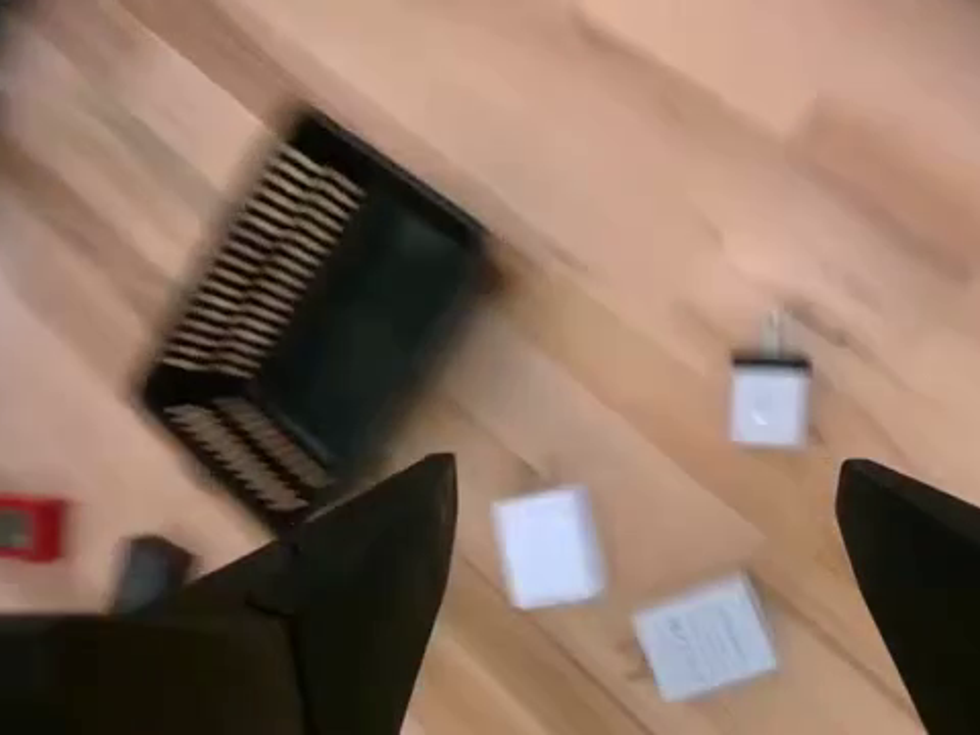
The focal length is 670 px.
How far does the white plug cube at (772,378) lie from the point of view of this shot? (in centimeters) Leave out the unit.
24.0

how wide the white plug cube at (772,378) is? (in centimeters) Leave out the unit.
2.7

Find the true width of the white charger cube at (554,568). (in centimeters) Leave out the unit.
3.8

